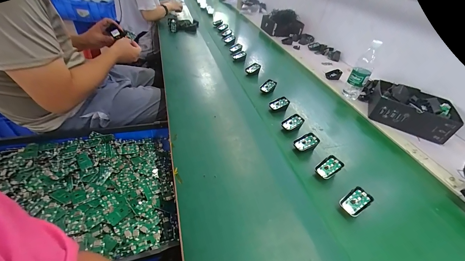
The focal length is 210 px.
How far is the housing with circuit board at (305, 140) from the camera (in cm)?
62.2
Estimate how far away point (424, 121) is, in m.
0.724
